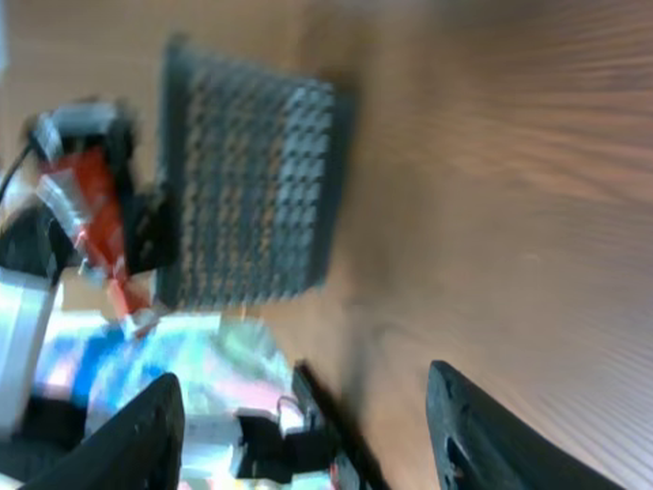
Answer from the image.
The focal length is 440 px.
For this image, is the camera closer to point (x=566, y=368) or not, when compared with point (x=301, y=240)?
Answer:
Yes
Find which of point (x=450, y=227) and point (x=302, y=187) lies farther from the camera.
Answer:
Point (x=302, y=187)
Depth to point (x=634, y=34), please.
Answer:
~29.1 cm
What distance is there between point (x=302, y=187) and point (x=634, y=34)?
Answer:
~44.6 cm
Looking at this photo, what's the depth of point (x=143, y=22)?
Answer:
~95.7 cm
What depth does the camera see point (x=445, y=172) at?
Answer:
~46.2 cm
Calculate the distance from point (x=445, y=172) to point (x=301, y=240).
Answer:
~29.7 cm
